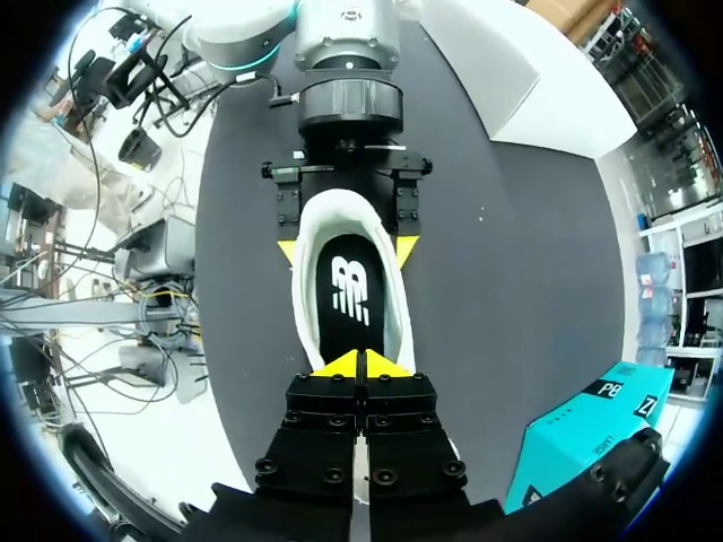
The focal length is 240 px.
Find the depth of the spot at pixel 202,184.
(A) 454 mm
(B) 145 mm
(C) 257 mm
(C)
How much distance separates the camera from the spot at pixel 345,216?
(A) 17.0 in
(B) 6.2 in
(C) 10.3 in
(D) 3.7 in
(B)
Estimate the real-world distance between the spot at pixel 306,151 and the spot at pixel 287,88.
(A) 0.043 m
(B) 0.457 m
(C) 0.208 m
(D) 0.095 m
(C)
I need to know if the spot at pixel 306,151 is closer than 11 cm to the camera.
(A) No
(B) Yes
(A)
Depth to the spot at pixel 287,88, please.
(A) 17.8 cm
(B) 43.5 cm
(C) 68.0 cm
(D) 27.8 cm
(D)
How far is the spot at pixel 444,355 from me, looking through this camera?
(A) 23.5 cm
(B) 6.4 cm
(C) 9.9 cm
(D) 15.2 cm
(A)
